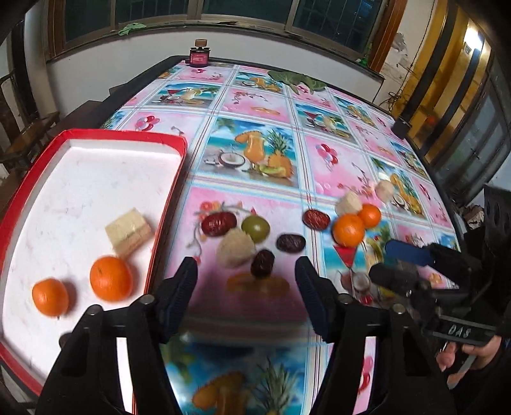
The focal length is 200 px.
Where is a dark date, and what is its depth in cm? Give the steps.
Location: (217, 223)
Edge pixels: (201, 227), (236, 221)
Span in pixels = sqrt((236 - 201)**2 + (227 - 221)**2) = 36 px
Physical span ~ 3.2 cm
Distance from the camera = focal length * physical span / span in pixels = 200 * 3.2 / 36 = 17.8 cm
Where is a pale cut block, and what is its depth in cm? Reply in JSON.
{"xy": [130, 229], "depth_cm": 13.4}
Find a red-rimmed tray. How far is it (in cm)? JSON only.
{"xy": [89, 176], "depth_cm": 17.8}
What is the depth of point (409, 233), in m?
0.23
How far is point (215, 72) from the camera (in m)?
0.44
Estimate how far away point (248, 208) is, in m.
0.20
